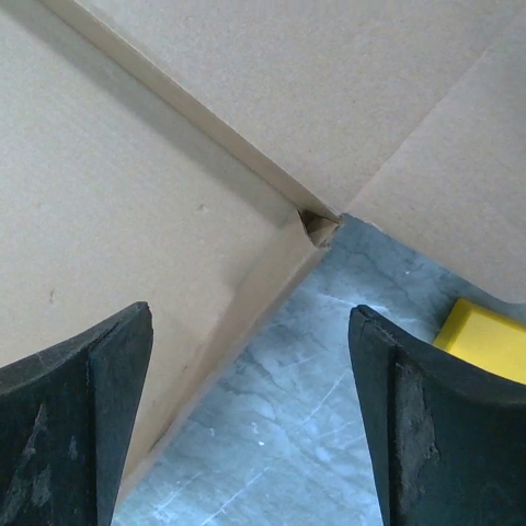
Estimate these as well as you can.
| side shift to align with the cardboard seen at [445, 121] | Right by 2 inches. |
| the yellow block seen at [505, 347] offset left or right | Right by 4 inches. |
